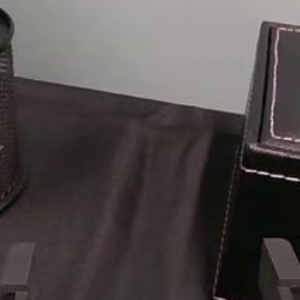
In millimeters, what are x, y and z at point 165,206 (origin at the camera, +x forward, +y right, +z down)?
(321, 8, 31)

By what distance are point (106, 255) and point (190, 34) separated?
0.467 m

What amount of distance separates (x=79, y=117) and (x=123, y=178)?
7.1cm

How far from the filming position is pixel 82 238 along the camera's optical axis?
29.5 centimetres

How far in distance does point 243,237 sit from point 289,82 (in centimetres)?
7.5

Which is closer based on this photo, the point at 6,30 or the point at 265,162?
the point at 265,162

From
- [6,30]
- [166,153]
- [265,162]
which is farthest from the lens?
[166,153]

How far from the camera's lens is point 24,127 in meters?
0.372

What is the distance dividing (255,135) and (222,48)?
507 millimetres

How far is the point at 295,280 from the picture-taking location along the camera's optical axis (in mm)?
154

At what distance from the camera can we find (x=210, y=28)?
694 millimetres

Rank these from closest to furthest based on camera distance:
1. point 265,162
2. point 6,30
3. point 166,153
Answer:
point 265,162 → point 6,30 → point 166,153

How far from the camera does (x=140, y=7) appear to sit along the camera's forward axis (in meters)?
0.692

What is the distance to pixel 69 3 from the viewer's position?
2.308ft

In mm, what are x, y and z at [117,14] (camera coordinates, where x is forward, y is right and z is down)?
(703, -42, -175)

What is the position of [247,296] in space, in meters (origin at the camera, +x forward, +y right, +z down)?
(0.258, 0.042, 0.064)

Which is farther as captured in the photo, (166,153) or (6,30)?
(166,153)

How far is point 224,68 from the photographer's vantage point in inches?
28.51

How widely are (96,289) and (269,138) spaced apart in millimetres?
113

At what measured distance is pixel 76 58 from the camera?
2.464 feet

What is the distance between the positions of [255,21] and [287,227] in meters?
0.493

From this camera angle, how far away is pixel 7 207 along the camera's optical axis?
1.009 ft
